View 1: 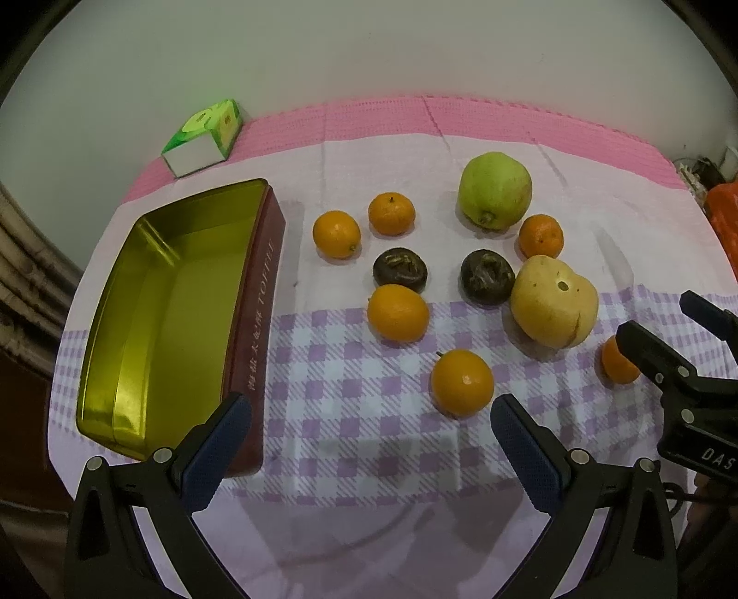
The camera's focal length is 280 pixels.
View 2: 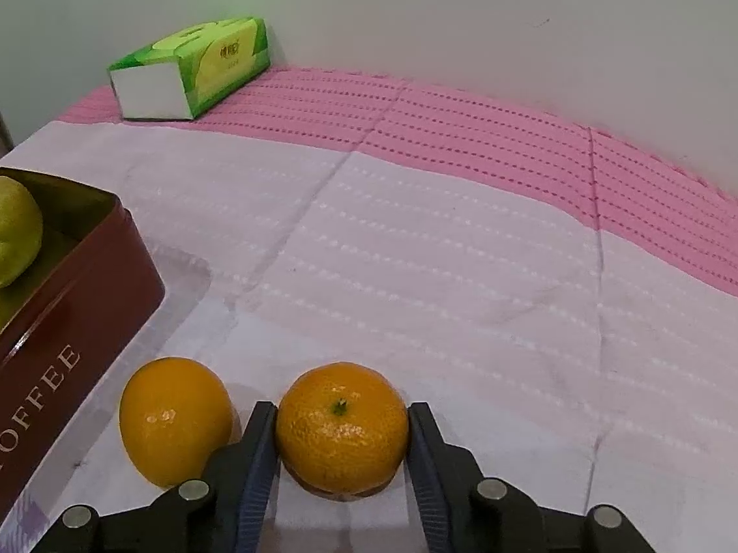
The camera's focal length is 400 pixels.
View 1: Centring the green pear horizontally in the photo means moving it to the left.
